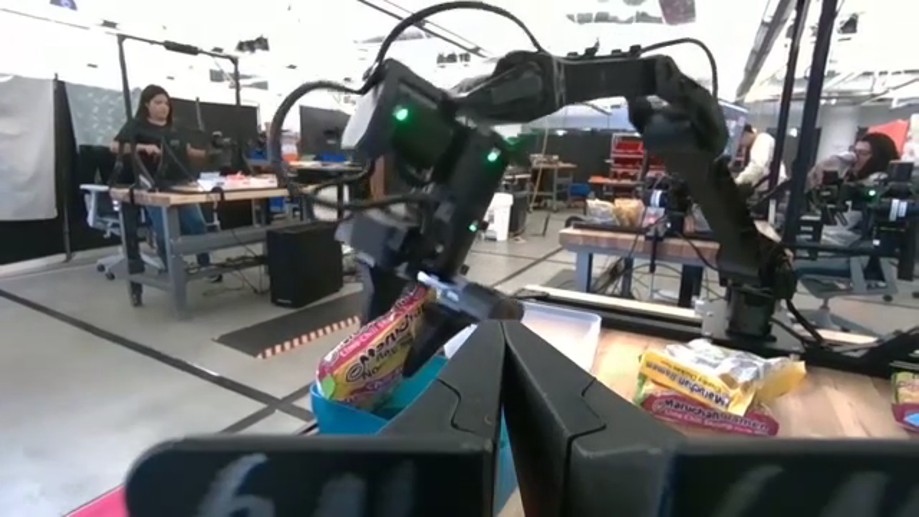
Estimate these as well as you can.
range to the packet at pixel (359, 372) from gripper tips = 28.7 centimeters
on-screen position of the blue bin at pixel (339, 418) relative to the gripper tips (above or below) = below
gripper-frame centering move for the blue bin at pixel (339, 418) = left 10.8 centimeters and down 18.5 centimeters
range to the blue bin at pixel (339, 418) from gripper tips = 29.6 centimeters
